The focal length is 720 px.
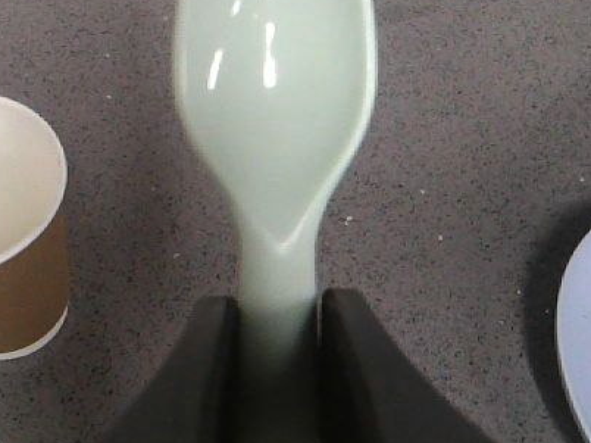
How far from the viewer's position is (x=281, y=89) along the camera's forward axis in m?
0.125

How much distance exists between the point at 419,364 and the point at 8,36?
1.078 feet

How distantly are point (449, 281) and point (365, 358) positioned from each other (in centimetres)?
34.2

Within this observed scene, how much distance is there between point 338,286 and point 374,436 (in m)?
0.337

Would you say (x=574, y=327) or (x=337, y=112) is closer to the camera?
(x=337, y=112)

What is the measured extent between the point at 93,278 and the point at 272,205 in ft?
0.976

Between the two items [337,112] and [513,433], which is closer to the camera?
[337,112]

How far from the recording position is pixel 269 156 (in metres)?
0.124

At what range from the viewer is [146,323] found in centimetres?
38.7

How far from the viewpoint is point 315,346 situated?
0.388ft

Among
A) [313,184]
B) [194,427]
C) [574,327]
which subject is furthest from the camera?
[574,327]

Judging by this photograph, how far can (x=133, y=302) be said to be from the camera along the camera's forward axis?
392 millimetres

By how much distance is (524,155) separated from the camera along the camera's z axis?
1.580 feet

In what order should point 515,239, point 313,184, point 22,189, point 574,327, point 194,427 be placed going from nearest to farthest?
1. point 194,427
2. point 313,184
3. point 22,189
4. point 574,327
5. point 515,239

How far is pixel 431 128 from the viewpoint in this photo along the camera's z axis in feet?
1.577

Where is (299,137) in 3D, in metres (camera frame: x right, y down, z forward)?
(0.001, -0.014, 0.125)

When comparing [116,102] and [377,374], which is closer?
[377,374]

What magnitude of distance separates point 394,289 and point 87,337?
0.170 metres

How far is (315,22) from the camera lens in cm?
12.7

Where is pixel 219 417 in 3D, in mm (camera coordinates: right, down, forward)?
(-9, 23, 88)

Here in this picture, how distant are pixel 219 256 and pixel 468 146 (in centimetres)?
18.3

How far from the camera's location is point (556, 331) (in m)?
0.394

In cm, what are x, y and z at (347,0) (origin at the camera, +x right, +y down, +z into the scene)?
(0.9, -4.0, 12.9)
